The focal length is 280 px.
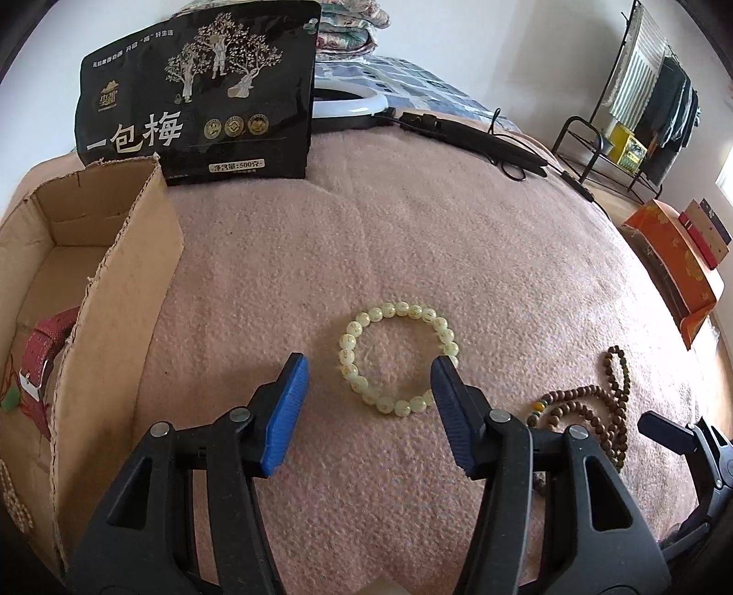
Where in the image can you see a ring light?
(348,103)

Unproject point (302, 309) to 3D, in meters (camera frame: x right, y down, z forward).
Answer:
(-0.033, 0.010, 0.142)

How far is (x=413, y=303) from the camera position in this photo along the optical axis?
0.508 ft

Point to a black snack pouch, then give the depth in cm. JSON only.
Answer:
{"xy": [197, 92], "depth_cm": 14.7}

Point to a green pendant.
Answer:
(9, 401)

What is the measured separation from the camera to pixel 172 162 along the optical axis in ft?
0.569

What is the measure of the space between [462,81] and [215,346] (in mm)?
1738

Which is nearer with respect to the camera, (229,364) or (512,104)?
(229,364)

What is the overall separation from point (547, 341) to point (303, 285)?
0.154 metres

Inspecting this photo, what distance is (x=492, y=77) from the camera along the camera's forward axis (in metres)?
1.189

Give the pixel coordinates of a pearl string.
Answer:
(14, 499)

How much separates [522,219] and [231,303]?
25.2 centimetres

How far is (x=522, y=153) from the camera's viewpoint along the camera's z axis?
1.001 ft

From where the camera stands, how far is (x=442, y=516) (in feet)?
0.291

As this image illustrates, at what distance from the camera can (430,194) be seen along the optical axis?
0.228 metres

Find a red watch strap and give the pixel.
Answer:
(51, 339)

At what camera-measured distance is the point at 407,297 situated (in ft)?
0.515

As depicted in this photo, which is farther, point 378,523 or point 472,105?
point 472,105

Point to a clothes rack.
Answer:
(642, 101)

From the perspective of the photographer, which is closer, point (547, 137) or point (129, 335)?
point (129, 335)

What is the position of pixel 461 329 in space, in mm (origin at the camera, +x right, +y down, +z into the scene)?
(52, 23, 149)

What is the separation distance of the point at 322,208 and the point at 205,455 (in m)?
0.170

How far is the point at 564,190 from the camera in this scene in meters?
0.320
